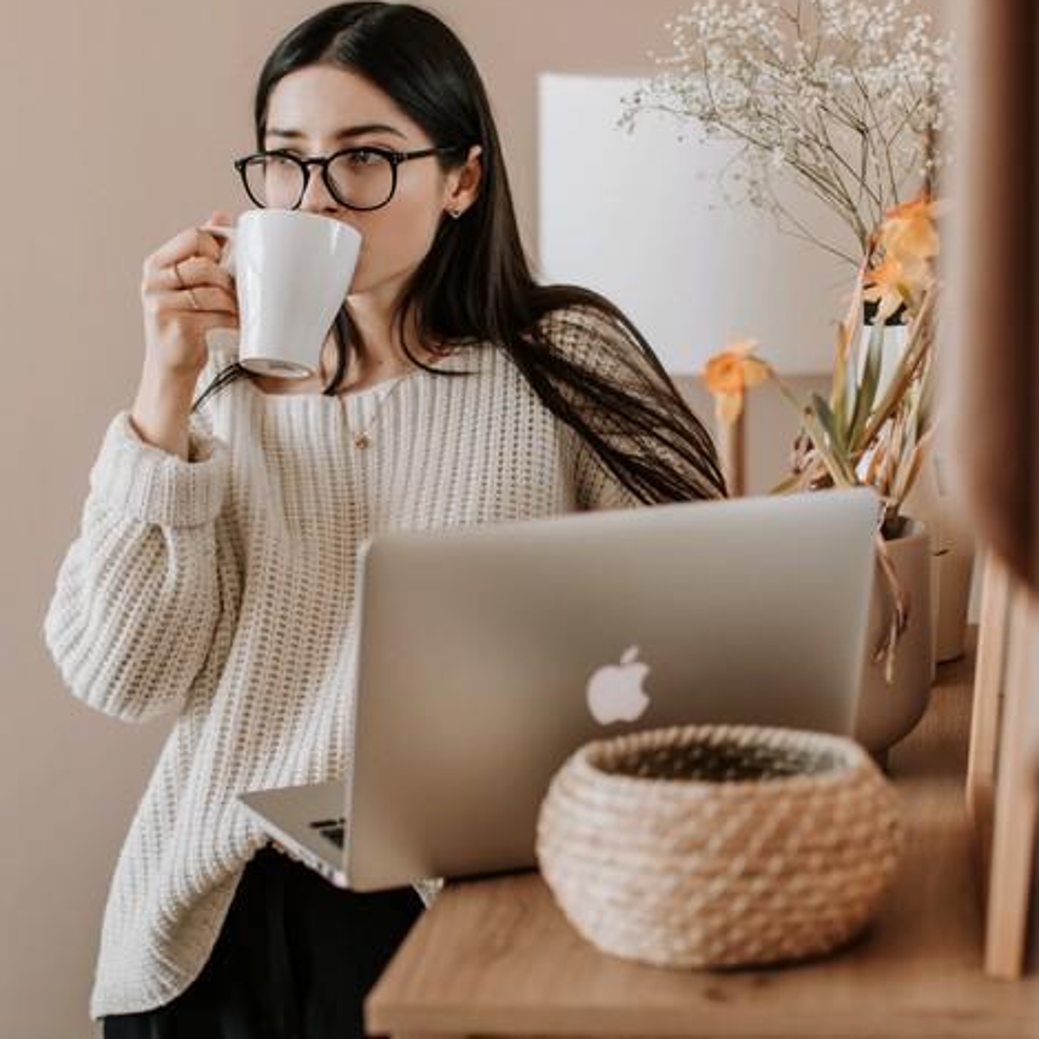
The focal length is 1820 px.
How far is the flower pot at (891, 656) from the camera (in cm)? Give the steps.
Opposite edges: (914, 519), (883, 764)
True span ≈ 15.5 cm
Apparent span = sqrt((914 - 883)^2 + (764 - 519)^2) = 247 px
Depth = focal length * true span / apparent span = 1820 * 15.5 / 247 = 114.2 cm
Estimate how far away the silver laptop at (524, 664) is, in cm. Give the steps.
Opposite edges: (242, 796), (854, 732)
True span ≈ 30.5 cm
Apparent span = sqrt((854 - 242)^2 + (796 - 732)^2) = 615 px
Depth = focal length * true span / apparent span = 1820 * 30.5 / 615 = 90.3 cm
